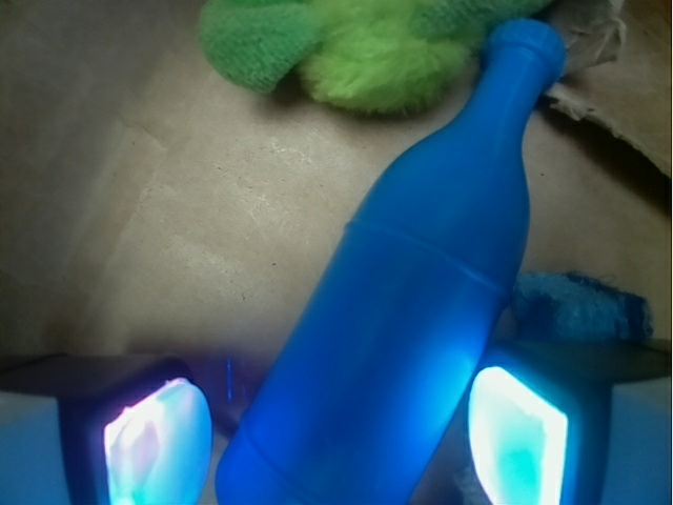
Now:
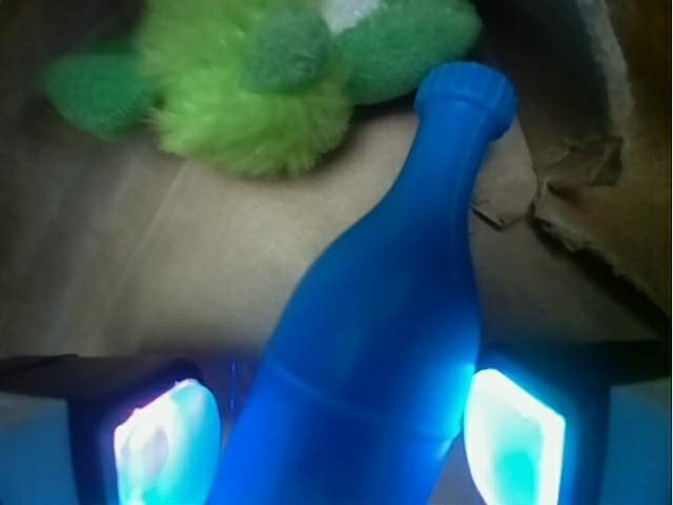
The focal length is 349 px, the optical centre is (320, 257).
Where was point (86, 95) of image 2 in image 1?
moved
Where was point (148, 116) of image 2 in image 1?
moved
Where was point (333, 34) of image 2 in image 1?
out of view
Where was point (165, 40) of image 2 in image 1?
out of view
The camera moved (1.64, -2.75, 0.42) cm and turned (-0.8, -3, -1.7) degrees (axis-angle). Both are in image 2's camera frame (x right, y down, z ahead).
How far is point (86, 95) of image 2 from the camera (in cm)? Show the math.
Match in image 1: it moved, so can't triangulate
Estimated depth ≈ 5.9 cm
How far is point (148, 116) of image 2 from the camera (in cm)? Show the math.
Match in image 1: it moved, so can't triangulate
Estimated depth ≈ 6.2 cm
